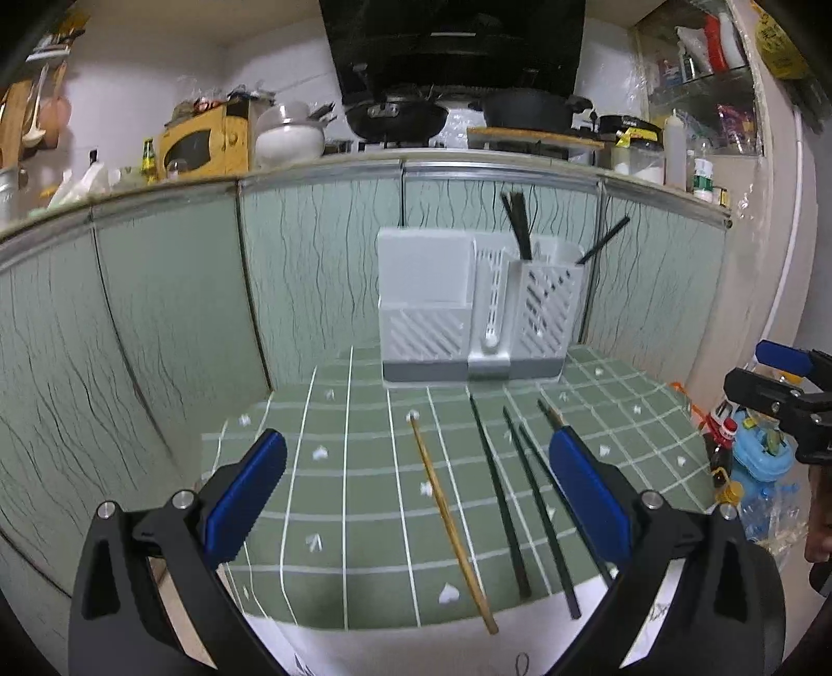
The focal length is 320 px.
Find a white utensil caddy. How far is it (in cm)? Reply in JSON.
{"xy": [463, 311], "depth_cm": 34.5}
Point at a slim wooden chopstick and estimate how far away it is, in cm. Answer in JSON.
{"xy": [475, 590], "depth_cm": 17.4}
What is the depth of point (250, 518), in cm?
7.5
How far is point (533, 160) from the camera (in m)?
0.567
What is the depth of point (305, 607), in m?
0.156
